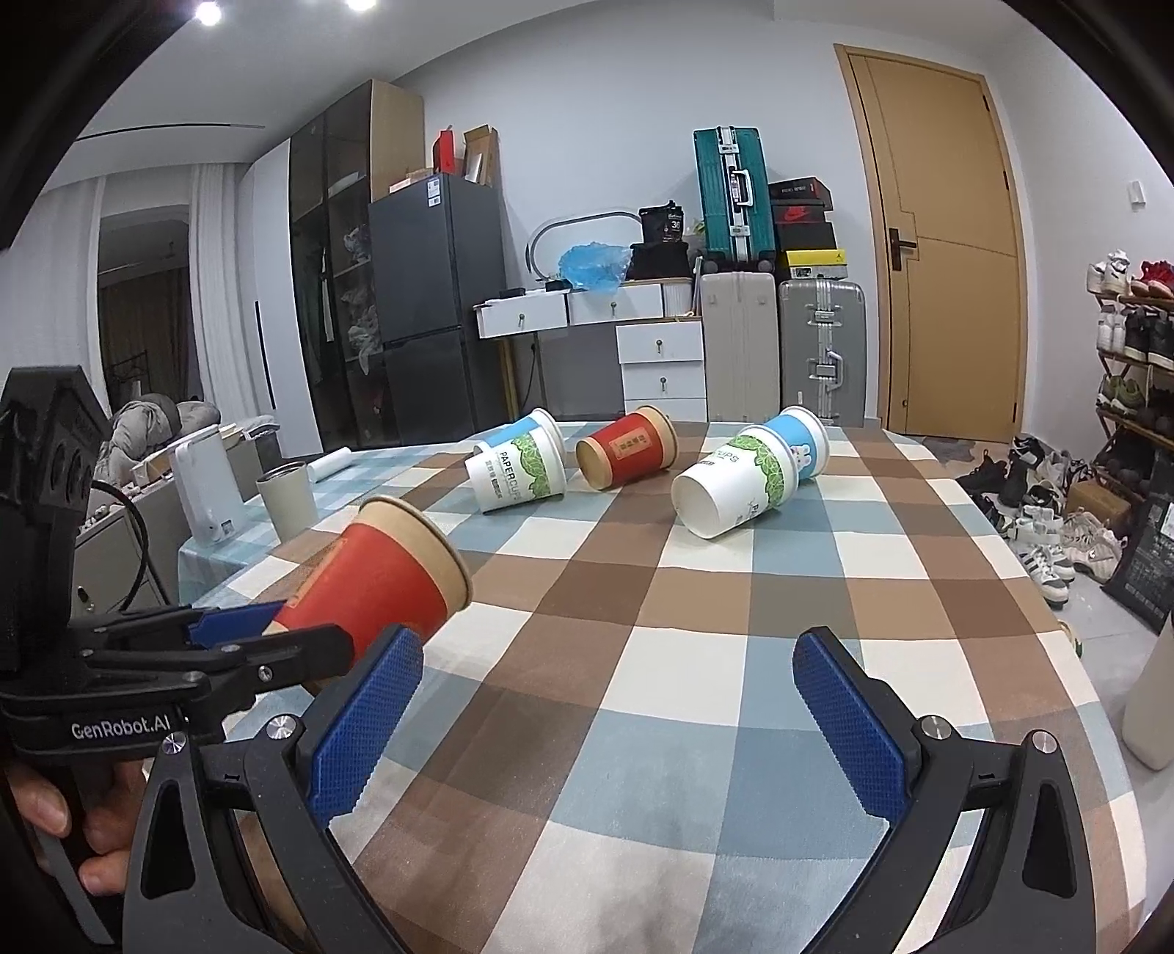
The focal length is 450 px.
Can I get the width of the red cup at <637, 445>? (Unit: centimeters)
~6.2 cm
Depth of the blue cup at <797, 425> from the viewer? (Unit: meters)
~0.392 m
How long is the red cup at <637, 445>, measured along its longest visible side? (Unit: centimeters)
~10.4 cm
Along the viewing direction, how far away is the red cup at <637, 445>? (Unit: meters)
~0.440 m
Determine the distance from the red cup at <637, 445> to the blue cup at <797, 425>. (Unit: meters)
~0.156 m
